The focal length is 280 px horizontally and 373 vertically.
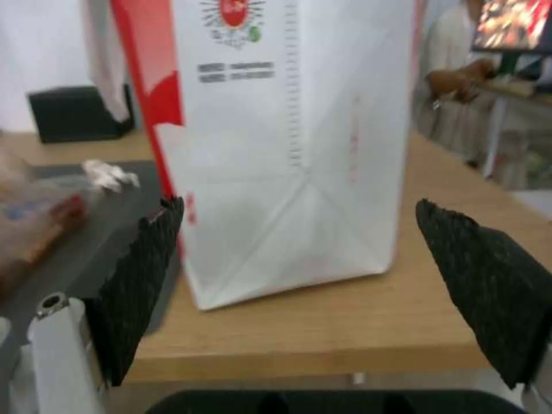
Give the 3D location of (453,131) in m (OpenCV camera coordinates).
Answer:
(1.122, -0.362, 1.773)

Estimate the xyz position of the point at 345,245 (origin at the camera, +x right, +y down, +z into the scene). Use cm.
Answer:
(6.7, 2.9, 27.9)

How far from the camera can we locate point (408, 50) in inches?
9.43

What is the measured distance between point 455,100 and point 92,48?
2009 millimetres

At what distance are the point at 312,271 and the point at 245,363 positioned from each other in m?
0.091

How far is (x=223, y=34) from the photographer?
214 millimetres

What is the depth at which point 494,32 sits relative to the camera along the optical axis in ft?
3.590

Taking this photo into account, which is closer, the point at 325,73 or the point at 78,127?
the point at 325,73

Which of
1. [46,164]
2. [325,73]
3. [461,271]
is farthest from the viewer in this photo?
[46,164]

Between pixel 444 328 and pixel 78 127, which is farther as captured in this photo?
pixel 78 127

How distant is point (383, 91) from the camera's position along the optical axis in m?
0.241

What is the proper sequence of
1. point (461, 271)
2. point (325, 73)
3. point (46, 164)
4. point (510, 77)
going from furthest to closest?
point (510, 77)
point (46, 164)
point (325, 73)
point (461, 271)

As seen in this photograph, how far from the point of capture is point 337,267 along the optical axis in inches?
11.22

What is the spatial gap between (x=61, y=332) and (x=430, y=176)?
0.545 metres

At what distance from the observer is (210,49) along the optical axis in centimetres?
21.5

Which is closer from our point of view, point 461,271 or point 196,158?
point 461,271

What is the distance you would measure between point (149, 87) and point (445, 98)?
203.8 centimetres

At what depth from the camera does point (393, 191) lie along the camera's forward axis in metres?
0.273

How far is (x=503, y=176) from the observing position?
141.6cm

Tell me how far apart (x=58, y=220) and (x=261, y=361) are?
0.313 metres

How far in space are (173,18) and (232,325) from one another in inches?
7.96

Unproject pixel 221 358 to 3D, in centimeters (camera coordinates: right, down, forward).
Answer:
(-5.0, 10.0, 24.6)

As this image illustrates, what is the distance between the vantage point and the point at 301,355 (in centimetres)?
24.4
